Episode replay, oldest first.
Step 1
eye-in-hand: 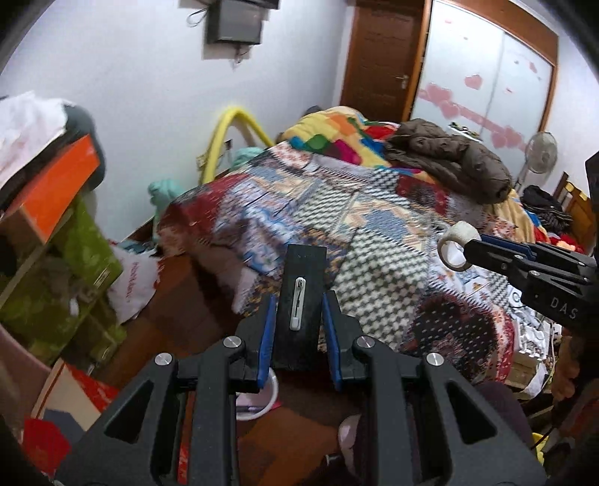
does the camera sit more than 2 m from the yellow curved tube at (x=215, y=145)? No
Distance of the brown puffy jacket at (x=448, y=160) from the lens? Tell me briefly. 0.667 m, roughly.
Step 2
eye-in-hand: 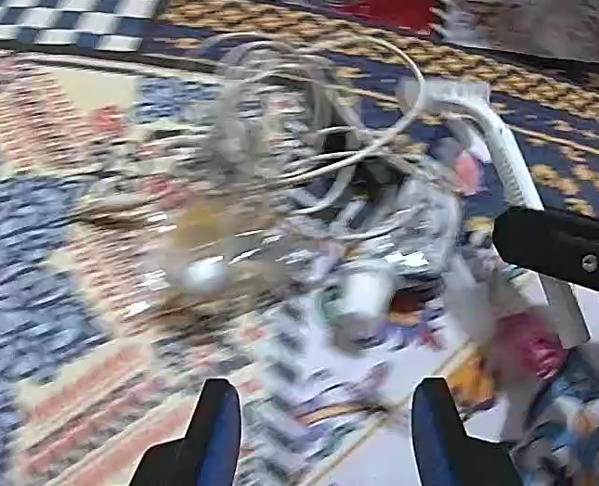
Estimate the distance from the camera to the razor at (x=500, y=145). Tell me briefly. Roughly 0.178 m from the viewpoint.
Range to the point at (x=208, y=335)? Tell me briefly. 0.170 m.
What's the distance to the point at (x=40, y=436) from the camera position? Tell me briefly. About 0.143 m.
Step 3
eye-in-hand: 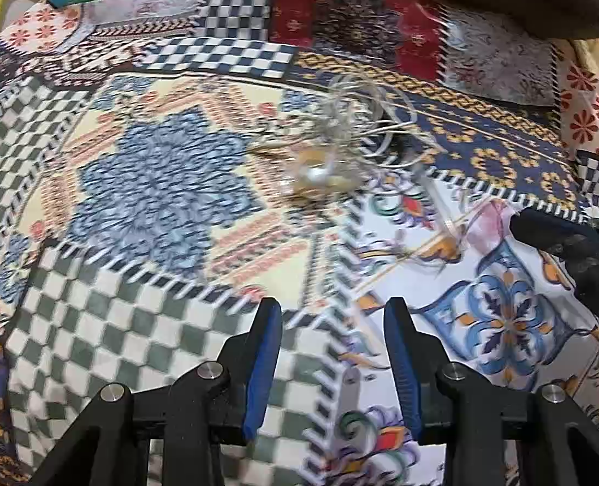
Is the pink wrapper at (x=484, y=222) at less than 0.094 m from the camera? No
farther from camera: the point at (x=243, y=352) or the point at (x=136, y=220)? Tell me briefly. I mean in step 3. The point at (x=136, y=220), I'd say.
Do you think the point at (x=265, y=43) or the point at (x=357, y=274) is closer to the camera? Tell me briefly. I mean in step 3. the point at (x=357, y=274)
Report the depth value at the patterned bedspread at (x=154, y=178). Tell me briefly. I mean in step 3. Roughly 0.202 m from the viewpoint.
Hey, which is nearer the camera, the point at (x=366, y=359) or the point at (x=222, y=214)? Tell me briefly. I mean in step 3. The point at (x=366, y=359) is closer.
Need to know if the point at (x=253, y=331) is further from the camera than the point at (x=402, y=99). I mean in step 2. No
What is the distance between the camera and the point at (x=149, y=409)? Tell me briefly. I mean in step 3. The depth is 0.071 m.
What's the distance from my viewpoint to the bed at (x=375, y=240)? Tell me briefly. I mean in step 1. Depth: 0.514 m.
